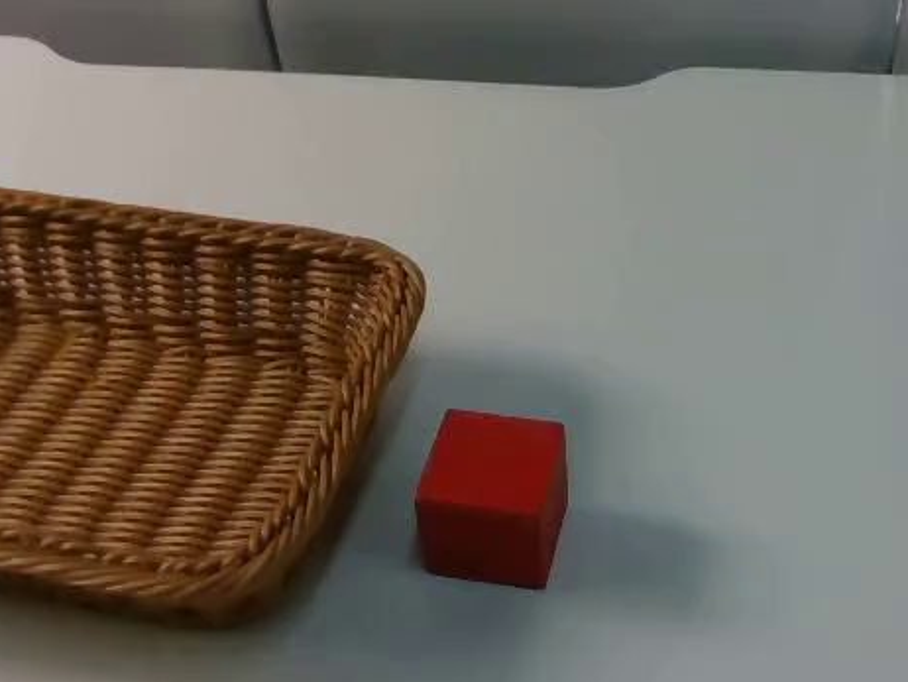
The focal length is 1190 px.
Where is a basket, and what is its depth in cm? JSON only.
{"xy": [356, 413], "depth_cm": 47.7}
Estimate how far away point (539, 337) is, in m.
0.586
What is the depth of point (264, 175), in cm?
67.7
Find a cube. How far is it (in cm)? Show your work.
Location: (494, 498)
Edge pixels: (480, 580), (503, 414)
Size in the image = sqrt((503 - 480)^2 + (580 - 414)^2) = 168 px
Actual size: about 6.7 cm
Depth = focal length * actual size / size in the image = 1190 * 6.7 / 168 = 47.5 cm
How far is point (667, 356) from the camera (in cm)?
57.6
